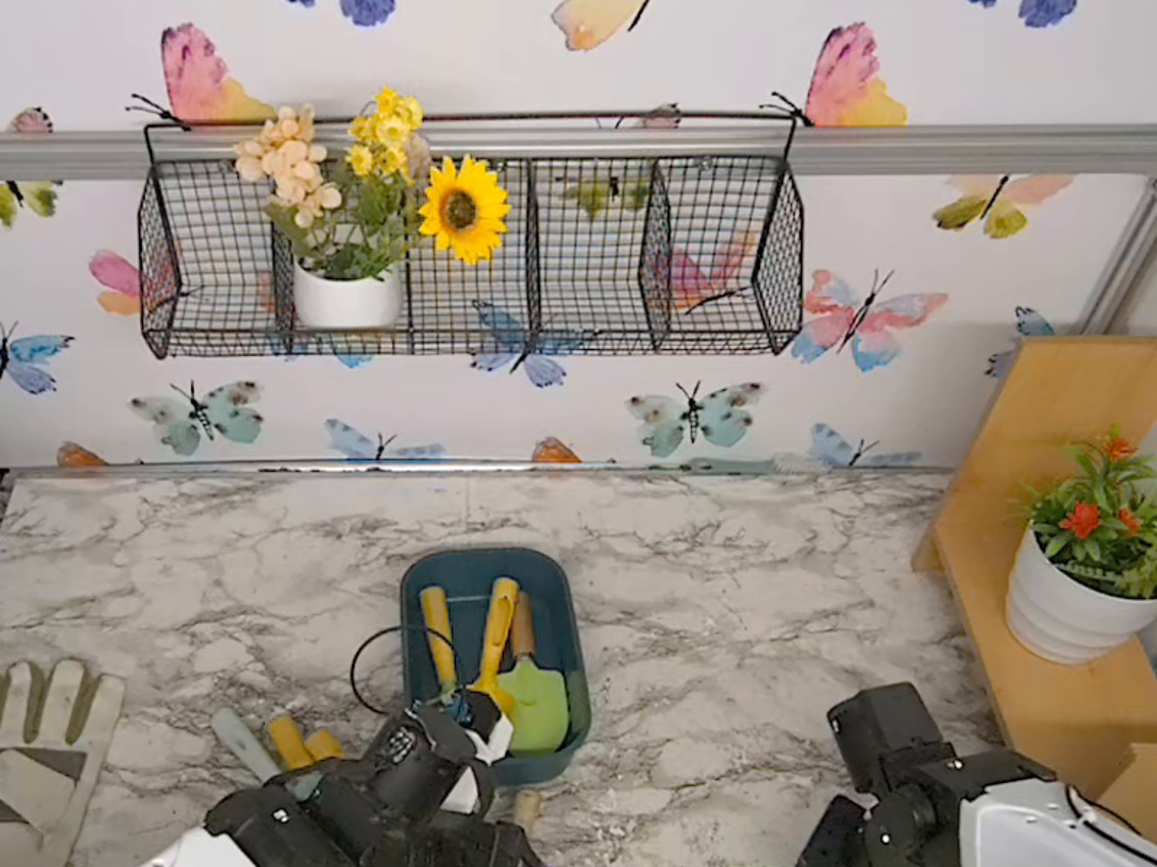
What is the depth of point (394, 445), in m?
1.266
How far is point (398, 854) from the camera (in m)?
0.666
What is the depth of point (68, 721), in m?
1.016
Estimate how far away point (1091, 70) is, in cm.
91.6
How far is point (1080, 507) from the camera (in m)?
0.890
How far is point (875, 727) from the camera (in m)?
0.745
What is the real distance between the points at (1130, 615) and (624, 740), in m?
0.435
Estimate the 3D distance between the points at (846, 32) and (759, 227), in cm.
16.6
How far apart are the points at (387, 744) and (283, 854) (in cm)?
8.9
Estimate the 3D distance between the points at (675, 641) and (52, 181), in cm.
73.3
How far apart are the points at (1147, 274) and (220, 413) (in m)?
0.937
